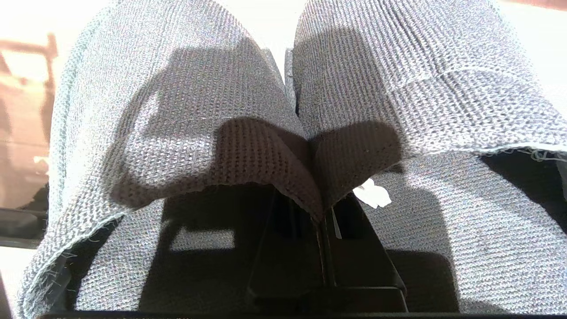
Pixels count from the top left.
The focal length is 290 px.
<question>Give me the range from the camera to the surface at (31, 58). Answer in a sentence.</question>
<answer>From the look of it, the surface at (31, 58) is 46.6 cm from the camera.</answer>
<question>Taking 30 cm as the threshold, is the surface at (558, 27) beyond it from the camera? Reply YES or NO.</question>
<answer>YES</answer>
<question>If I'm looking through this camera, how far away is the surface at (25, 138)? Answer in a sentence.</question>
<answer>Looking through the camera, the surface at (25, 138) is about 49.3 cm away.</answer>
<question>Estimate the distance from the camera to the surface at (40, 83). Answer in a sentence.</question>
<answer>From where the picture was taken, the surface at (40, 83) is about 47.4 cm away.</answer>
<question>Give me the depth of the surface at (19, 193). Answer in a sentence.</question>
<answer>From the lens, the surface at (19, 193) is about 51.2 cm away.</answer>
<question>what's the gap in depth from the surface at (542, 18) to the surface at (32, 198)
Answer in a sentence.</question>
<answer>Relative to the camera, the surface at (32, 198) is deeper than the surface at (542, 18) by 7.1 cm.</answer>
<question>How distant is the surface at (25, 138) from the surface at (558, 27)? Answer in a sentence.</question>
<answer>The distance separating the surface at (558, 27) and the surface at (25, 138) is roughly 90.6 cm.</answer>
